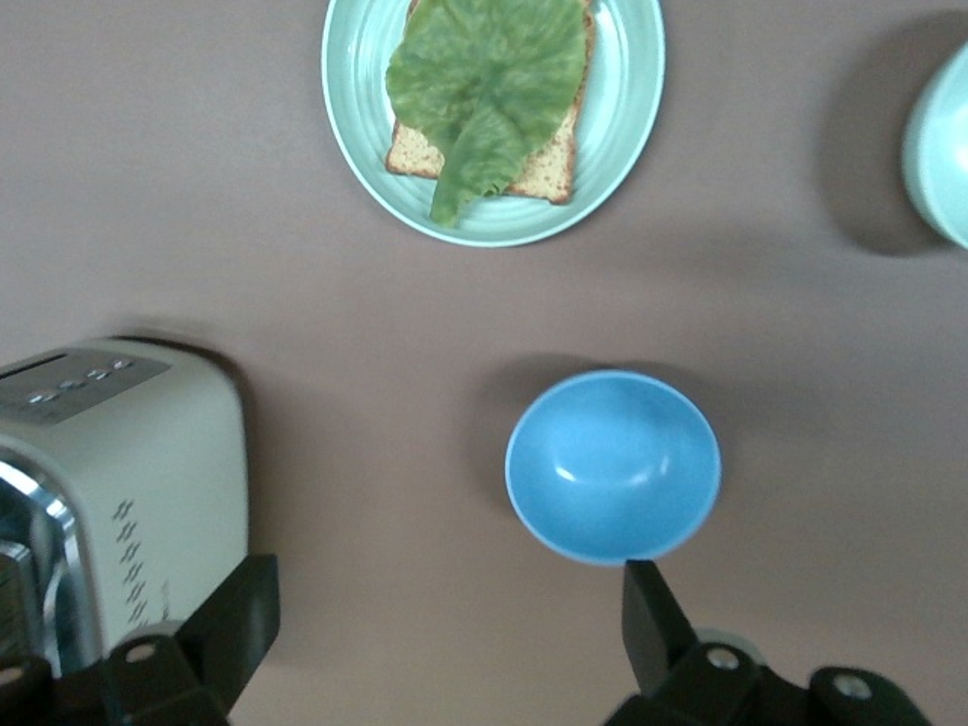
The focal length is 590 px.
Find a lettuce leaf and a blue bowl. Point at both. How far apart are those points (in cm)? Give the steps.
Lettuce leaf: pixel (486, 74), depth ~ 33.3 cm
Blue bowl: pixel (613, 469), depth ~ 41.7 cm
Offset across the image ~ 25.6 cm
Depth offset = 41.7 - 33.3 = 8.4 cm
Straight-line distance = sqrt(offset across the image**2 + depth offset**2) = sqrt(25.6**2 + 8.4**2) = 26.9 cm
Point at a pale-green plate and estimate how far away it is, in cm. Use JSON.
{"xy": [365, 29], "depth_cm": 35.2}
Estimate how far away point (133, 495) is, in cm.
31.8
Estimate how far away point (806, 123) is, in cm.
35.0
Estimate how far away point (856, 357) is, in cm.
38.7
